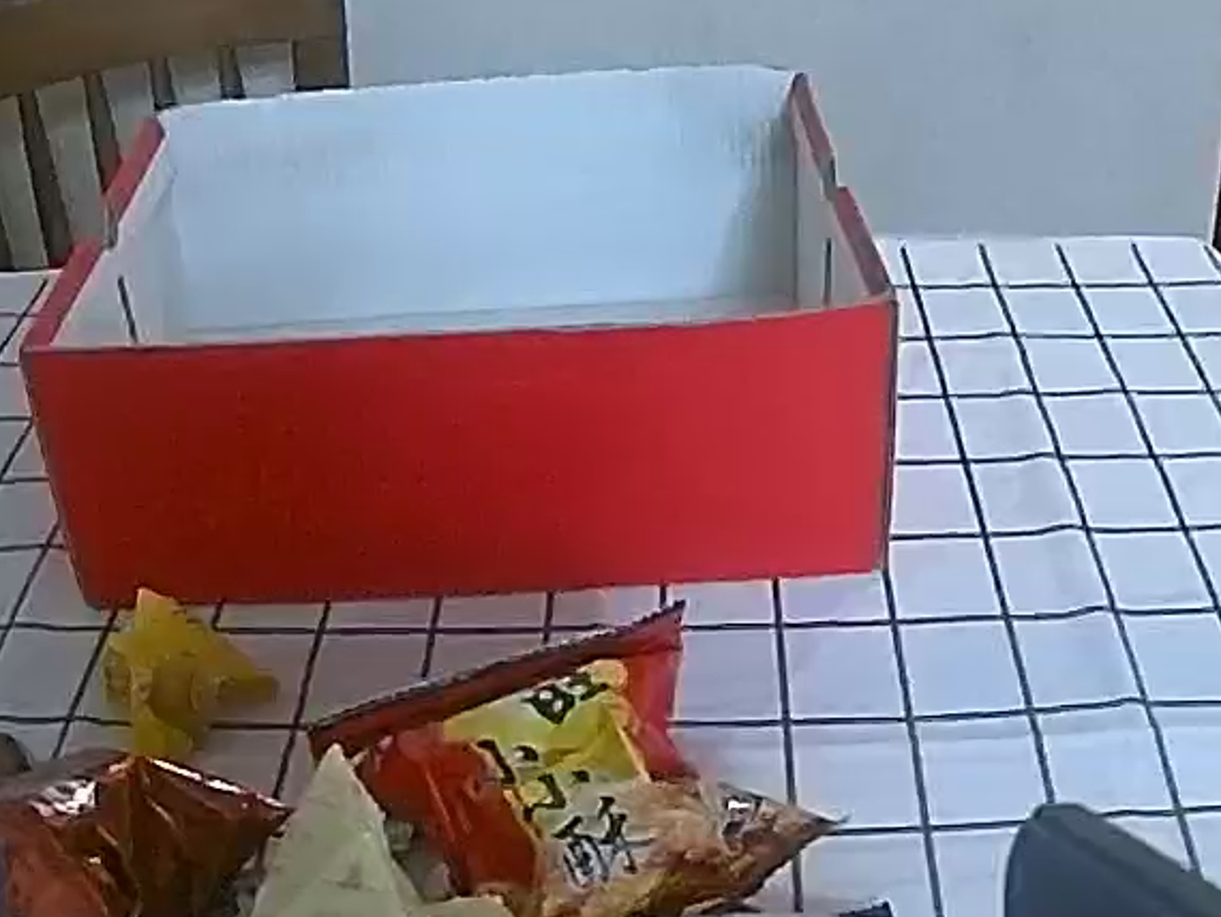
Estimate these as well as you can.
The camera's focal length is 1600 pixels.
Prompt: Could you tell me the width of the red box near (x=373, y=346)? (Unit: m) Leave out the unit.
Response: 0.276

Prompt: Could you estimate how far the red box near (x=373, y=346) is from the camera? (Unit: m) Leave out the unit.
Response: 0.488

